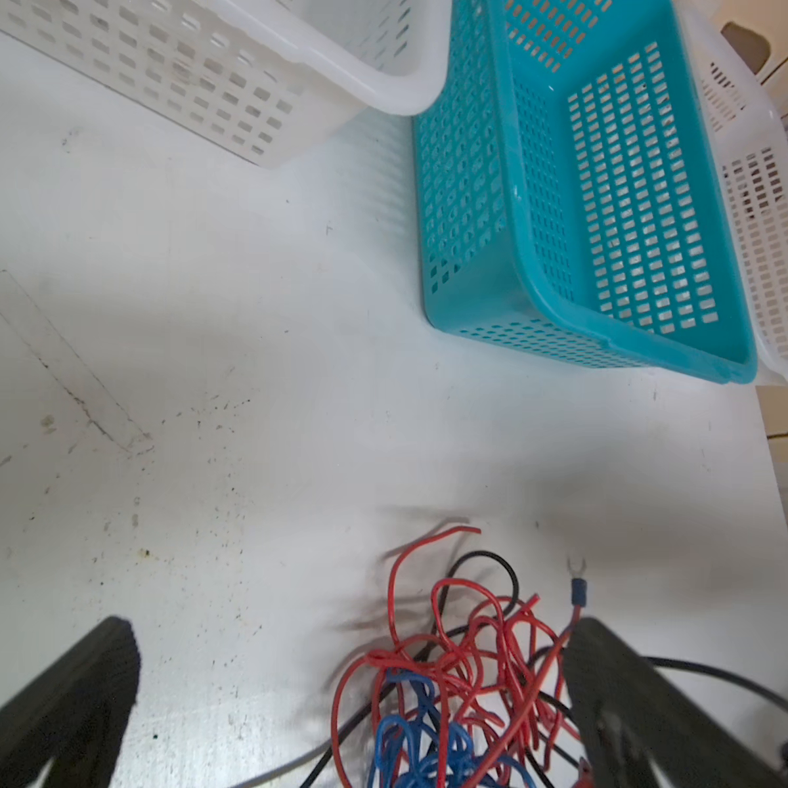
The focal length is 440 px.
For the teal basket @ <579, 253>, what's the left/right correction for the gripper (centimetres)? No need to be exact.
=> Around 21 centimetres to the right.
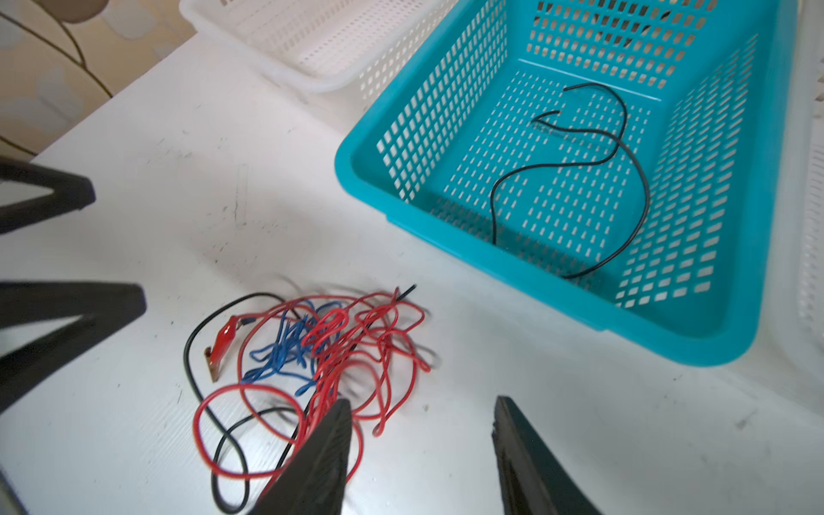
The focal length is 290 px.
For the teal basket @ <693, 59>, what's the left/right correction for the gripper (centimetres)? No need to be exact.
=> Around 28 centimetres to the right.
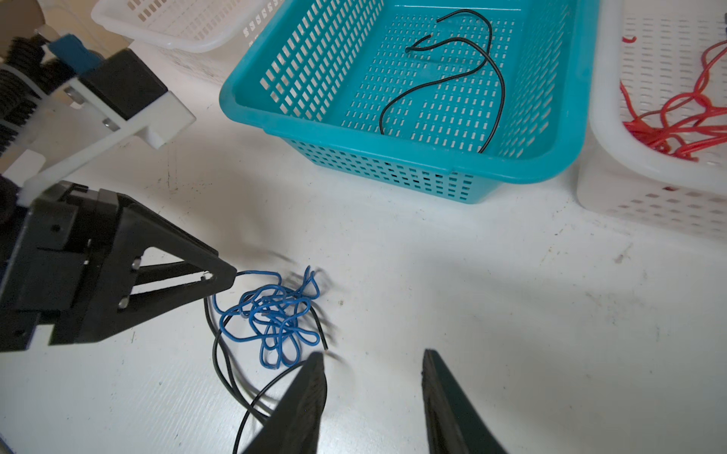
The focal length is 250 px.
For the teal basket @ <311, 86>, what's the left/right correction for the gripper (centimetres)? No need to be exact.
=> Around 7 centimetres to the left.
